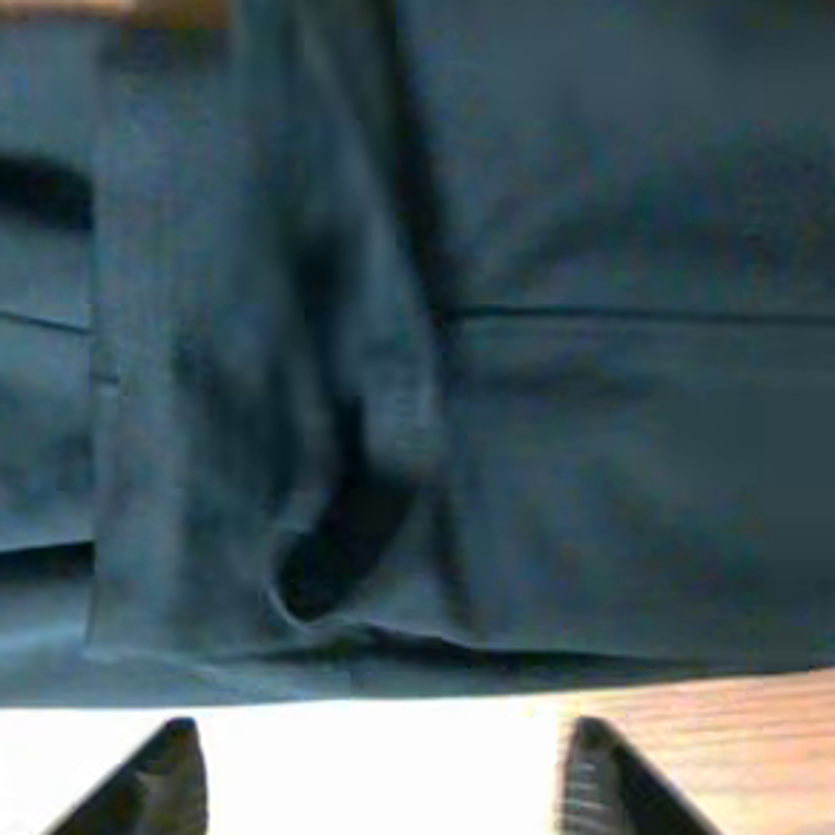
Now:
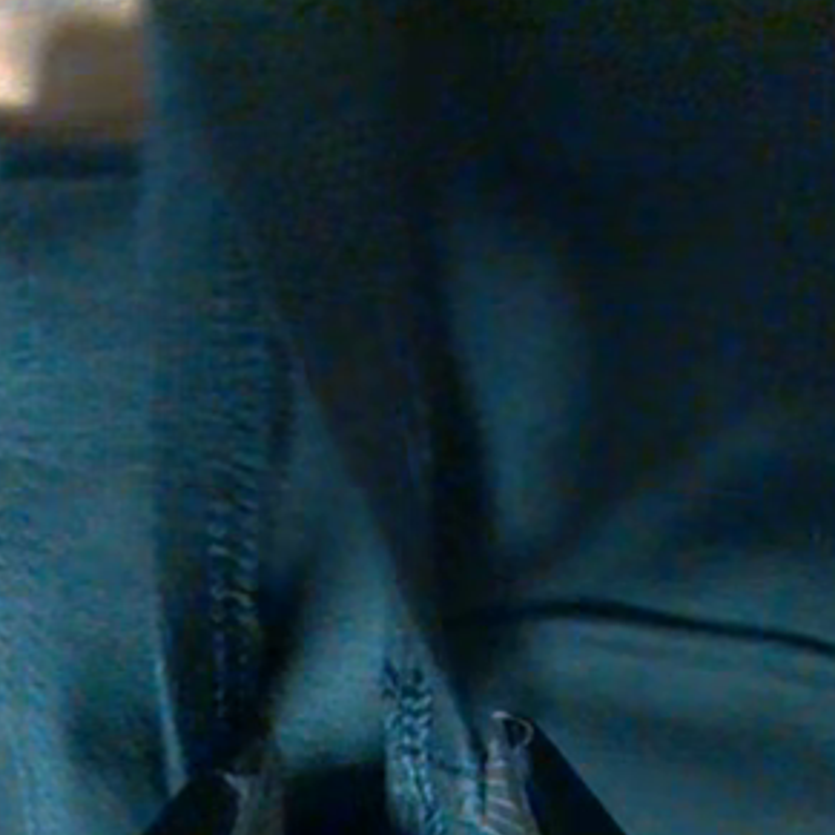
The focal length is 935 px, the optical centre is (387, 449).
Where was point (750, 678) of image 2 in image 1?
[561, 353]
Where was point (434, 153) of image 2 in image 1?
[371, 33]
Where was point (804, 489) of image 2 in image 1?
[584, 233]
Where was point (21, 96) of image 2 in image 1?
out of view
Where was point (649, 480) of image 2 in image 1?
[498, 232]
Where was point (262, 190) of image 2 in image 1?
[282, 46]
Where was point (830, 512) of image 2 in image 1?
[599, 246]
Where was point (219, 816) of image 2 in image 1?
on the gripper
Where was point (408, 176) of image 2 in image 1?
[357, 46]
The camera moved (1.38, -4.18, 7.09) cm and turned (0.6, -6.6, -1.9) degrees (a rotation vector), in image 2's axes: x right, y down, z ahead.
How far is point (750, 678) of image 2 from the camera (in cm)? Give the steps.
Match in image 1: (561, 353)
Lens distortion: small
With the camera's turn undone = (561, 353) rotated by (-0.6, 6.6, 1.9) degrees = (678, 368)
Shift in y = 368 - 678 = -310 px
Pixels from centre = 368 - 449 = -81 px
Depth = (focal length * move down - pixels from centre * move ahead) / shift = (935 * (-4.18) - (-81) * 7.09) / (-310) = (-3908.3 - (-574.29)) / (-310) = -3334.01 / (-310) = 10.8 cm
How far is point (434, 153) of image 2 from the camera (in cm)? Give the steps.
Match in image 1: (371, 33)
Lens distortion: small
With the camera's turn undone = (371, 33) rotated by (-0.6, 6.6, 1.9) degrees = (493, 44)
Shift in y = 44 - 153 = -109 px
Pixels from centre = 44 - 449 = -405 px
Depth = (focal length * move down - pixels from centre * move ahead) / shift = (935 * (-4.18) - (-405) * 7.09) / (-109) = (-3908.3 - (-2871.45)) / (-109) = -1036.85 / (-109) = 9.5 cm
